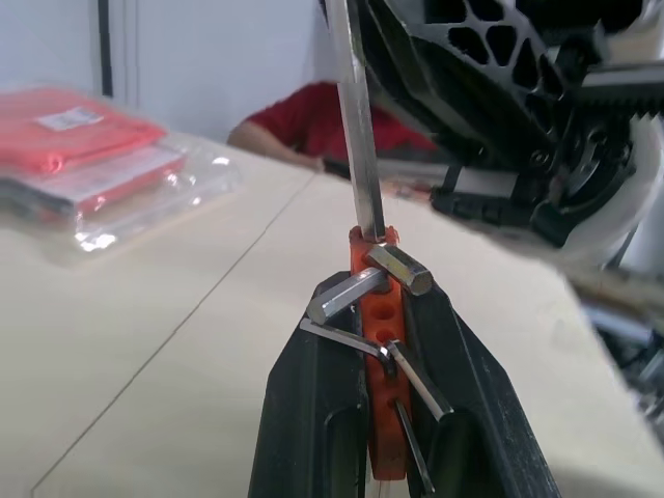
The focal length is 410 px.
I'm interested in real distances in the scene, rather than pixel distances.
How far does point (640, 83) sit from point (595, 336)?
1.410 ft

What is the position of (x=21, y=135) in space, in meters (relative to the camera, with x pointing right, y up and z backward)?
(-0.288, 0.108, -0.372)

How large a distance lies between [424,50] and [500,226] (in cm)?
5.5

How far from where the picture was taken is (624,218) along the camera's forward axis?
0.110 meters

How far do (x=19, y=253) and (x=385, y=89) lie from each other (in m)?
0.364

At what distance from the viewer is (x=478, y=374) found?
0.063 metres

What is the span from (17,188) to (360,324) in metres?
0.399

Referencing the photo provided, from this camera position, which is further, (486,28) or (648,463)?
(648,463)

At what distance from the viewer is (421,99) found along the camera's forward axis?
7.9 centimetres

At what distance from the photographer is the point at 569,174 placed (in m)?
0.105

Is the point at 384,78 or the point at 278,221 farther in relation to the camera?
the point at 278,221

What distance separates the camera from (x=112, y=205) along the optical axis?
0.379 meters

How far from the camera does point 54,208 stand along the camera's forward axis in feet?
1.141

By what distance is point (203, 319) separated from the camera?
31.9 cm

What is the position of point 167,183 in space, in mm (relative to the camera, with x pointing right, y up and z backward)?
(-179, 75, -440)

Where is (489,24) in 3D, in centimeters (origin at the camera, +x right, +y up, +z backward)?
(2.9, 4.3, -7.5)

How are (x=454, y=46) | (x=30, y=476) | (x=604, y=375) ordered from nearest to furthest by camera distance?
(x=454, y=46) → (x=30, y=476) → (x=604, y=375)

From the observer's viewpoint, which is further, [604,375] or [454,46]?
[604,375]

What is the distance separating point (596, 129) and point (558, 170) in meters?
0.015

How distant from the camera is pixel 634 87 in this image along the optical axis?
0.291 ft

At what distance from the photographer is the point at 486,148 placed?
3.80 inches

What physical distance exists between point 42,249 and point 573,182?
385 mm

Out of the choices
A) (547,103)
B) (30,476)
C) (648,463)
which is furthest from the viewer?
(648,463)
